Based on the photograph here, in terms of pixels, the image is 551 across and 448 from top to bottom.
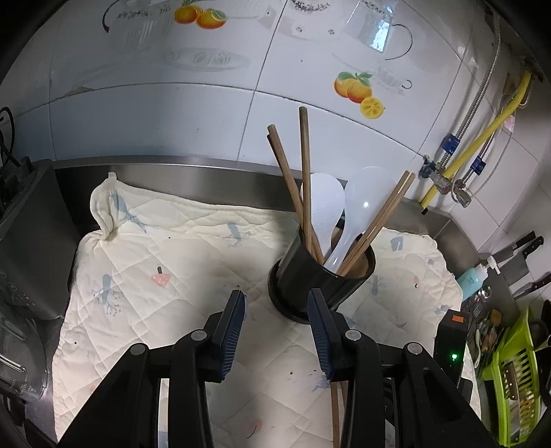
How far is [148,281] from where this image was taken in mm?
244

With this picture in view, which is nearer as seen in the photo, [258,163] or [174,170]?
[174,170]

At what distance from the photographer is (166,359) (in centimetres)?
6.6

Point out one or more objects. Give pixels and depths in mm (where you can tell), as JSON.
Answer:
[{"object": "blue soap bottle", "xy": [474, 279]}, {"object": "dark appliance", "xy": [28, 241]}, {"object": "quilted cloth", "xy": [165, 276], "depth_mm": 258}, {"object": "black utensil holder", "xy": [319, 276], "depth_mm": 211}, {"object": "white spoon", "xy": [365, 203], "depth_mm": 253}, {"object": "white rice paddle", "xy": [325, 207], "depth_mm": 259}]

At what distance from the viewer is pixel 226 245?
12.75 inches

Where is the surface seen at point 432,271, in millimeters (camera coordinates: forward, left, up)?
(438, -404, -82)

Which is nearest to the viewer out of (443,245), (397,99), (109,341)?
(109,341)

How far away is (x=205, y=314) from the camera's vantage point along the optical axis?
0.244m

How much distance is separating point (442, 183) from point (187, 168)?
456mm

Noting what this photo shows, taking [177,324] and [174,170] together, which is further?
[174,170]

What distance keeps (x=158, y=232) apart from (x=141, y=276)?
0.079m

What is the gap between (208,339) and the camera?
7.7 centimetres

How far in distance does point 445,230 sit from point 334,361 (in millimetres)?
685

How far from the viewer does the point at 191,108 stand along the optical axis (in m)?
0.220

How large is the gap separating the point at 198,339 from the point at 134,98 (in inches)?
11.38

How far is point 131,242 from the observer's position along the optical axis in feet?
0.886

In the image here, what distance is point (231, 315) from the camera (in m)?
0.097

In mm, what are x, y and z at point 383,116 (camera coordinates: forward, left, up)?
(271, -174, 198)
